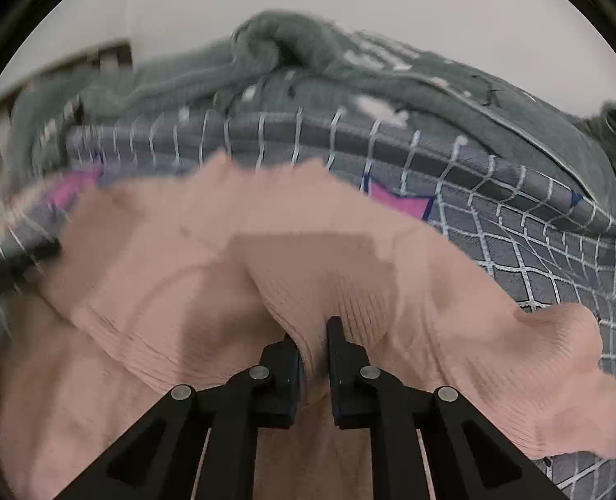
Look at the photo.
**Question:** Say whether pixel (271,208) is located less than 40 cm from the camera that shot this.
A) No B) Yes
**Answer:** B

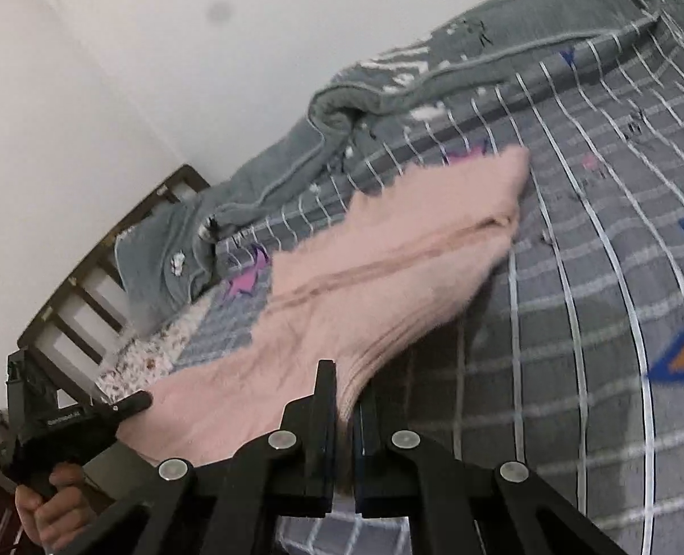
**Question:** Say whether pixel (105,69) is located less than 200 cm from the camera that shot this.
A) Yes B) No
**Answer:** A

